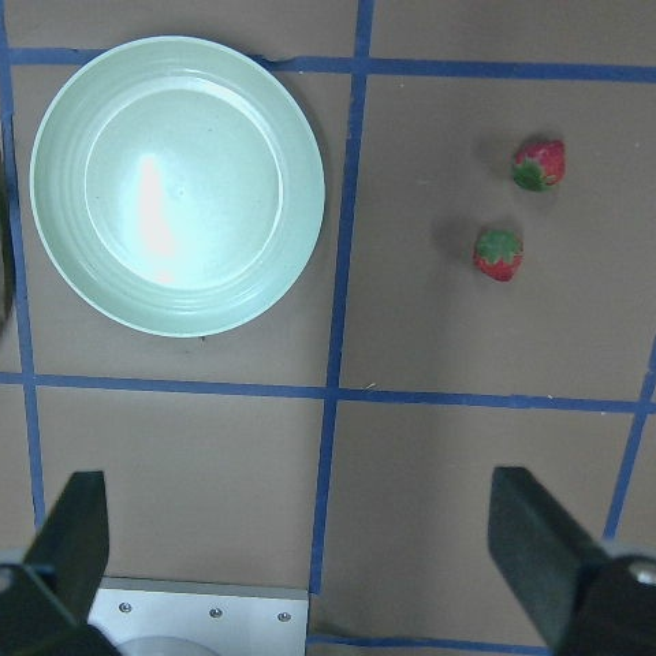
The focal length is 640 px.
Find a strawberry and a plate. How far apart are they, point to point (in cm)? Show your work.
Strawberry: at (539, 163), depth ≈ 40.5 cm
Plate: at (178, 187), depth ≈ 44.1 cm
Offset in the image plane ≈ 23.3 cm
Depth offset = 44.1 − 40.5 = 3.6 cm
Total distance = √(offset in the image plane² + depth offset²) = √(23.3² + 3.6²) = 23.6 cm
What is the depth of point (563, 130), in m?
0.425
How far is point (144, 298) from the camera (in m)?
0.461
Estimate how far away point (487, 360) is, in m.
0.481
